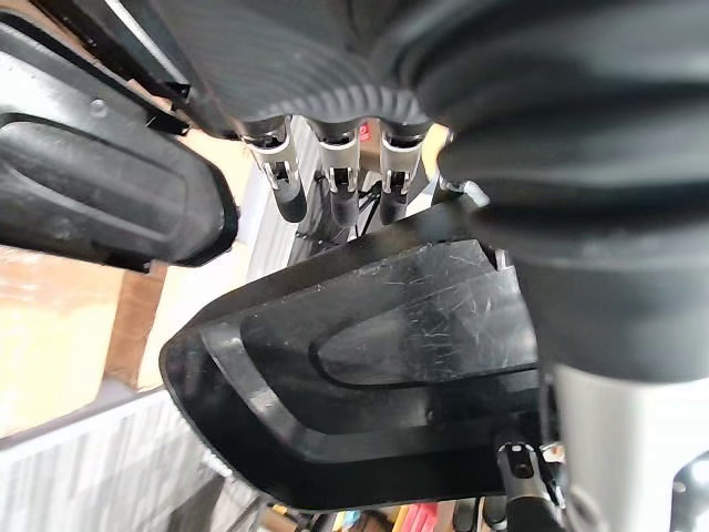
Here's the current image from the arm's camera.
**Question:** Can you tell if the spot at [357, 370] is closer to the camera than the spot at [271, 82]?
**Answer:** no

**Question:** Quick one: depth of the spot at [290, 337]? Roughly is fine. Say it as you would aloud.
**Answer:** twenty-three centimetres

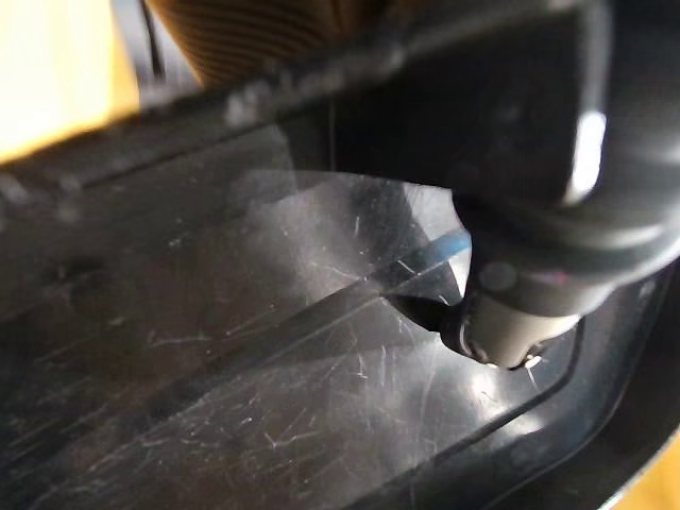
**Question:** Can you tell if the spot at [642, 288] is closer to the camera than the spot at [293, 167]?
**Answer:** no

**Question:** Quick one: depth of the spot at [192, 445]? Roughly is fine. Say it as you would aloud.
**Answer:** nine centimetres

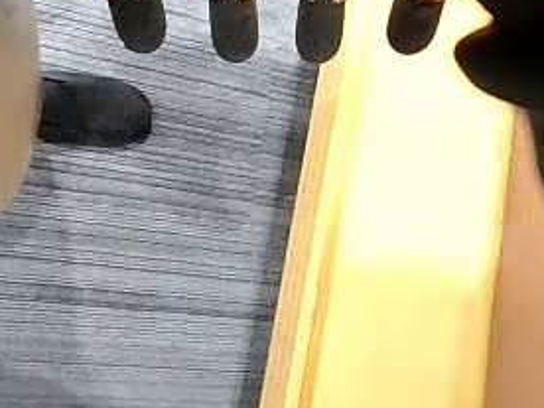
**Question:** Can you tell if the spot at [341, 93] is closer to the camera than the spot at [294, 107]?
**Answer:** yes

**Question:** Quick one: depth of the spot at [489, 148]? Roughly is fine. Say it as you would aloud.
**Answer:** forty-five centimetres

